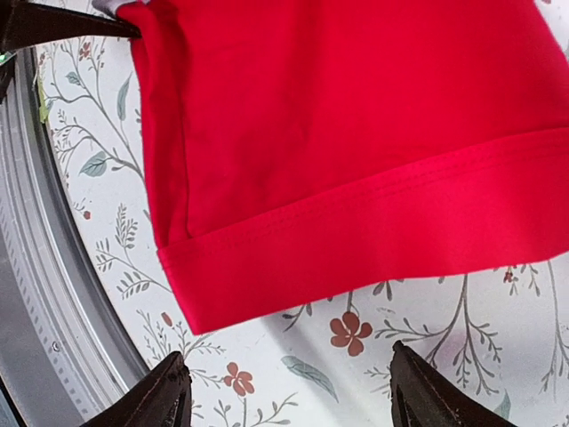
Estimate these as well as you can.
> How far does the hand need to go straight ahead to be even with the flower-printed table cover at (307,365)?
17 millimetres
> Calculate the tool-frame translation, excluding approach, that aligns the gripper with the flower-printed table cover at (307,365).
8 millimetres right; 23 millimetres down
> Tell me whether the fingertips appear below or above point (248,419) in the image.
above
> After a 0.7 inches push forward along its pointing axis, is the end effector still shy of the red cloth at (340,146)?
yep
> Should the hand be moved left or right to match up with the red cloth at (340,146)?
right
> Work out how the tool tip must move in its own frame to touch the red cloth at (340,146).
19 millimetres right; 63 millimetres up; 43 millimetres forward
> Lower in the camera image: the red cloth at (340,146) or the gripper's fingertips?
the gripper's fingertips
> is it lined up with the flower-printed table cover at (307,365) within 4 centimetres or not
yep
